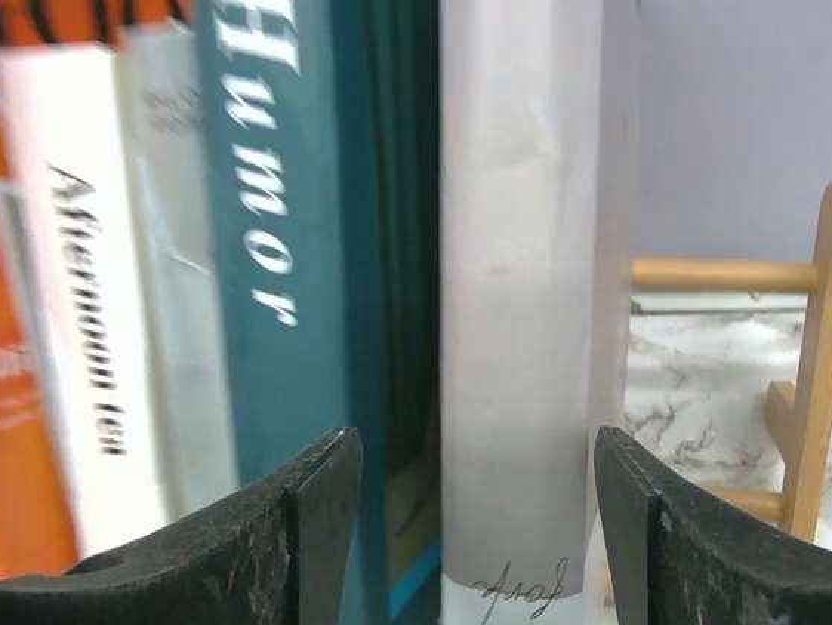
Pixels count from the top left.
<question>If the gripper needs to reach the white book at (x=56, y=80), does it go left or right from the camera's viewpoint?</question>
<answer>Left.</answer>
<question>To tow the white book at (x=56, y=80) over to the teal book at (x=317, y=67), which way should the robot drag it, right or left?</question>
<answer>Right.</answer>
